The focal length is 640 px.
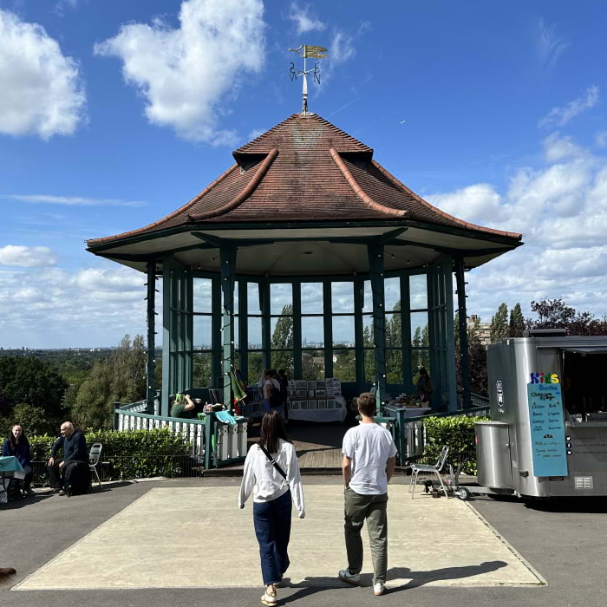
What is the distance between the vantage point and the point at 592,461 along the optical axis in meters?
8.37

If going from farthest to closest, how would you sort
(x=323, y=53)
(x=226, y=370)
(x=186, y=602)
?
1. (x=323, y=53)
2. (x=226, y=370)
3. (x=186, y=602)

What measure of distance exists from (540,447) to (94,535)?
566cm

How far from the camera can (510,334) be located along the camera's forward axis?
102 ft

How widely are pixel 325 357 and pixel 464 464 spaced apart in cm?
690

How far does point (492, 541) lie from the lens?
7.02 metres

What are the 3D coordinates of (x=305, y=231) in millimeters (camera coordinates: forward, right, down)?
(11595, 40, -1301)

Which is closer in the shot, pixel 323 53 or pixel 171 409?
pixel 171 409

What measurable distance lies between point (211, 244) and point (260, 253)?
2.82 metres

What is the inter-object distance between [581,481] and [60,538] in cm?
654

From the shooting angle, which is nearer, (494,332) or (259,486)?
(259,486)

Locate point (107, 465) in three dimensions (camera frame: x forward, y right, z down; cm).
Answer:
(1092, -332, 274)

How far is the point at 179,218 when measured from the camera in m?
12.7

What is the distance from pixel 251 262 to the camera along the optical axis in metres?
16.0

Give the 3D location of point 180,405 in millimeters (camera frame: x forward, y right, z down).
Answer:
(12405, -2367, 1964)

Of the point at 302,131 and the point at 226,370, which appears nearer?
the point at 226,370

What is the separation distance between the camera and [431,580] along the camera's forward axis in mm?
5723

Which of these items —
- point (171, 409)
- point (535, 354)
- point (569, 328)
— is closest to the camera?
point (535, 354)

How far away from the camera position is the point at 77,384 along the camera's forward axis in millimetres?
79700

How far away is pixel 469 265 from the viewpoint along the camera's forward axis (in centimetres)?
1707

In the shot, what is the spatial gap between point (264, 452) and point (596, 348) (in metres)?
5.28

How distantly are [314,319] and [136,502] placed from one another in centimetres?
881

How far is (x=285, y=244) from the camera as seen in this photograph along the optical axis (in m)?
14.6
